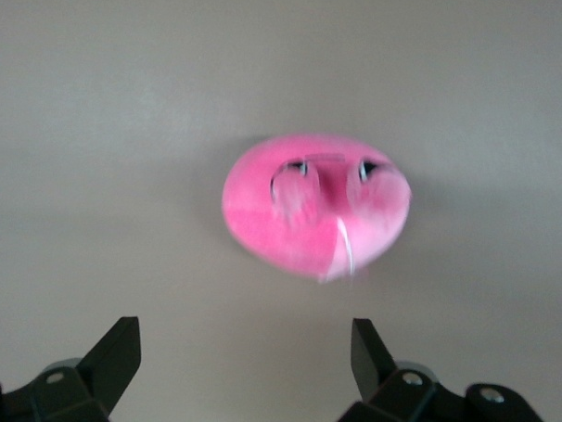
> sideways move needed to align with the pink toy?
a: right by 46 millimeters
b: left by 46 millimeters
a
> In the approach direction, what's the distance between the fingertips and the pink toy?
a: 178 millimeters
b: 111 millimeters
b
